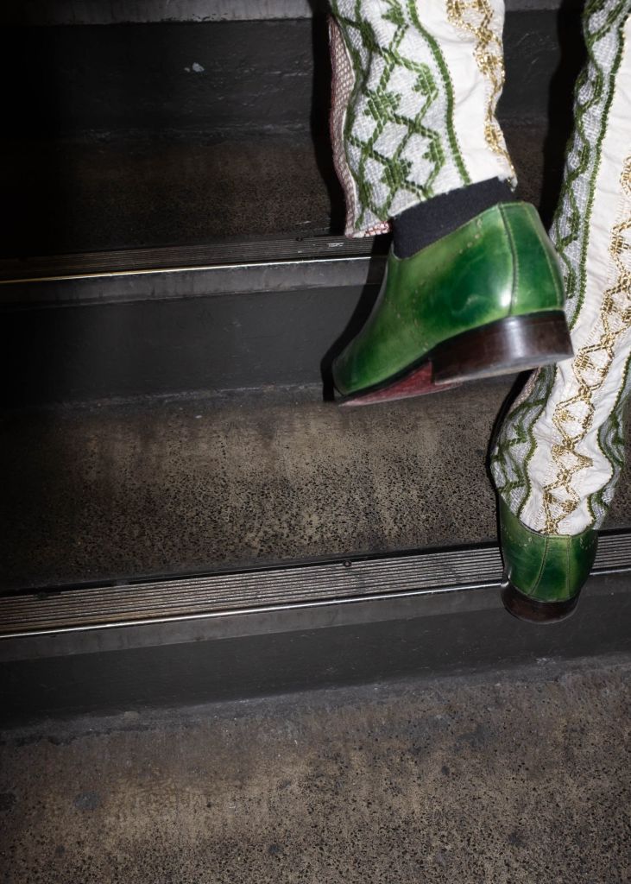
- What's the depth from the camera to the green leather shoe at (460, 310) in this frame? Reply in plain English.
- Relative to the camera, the green leather shoe at (460, 310) sits at a depth of 1059 mm.
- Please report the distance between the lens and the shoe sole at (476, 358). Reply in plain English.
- Relative to the camera, the shoe sole at (476, 358) sits at a depth of 1052 mm.
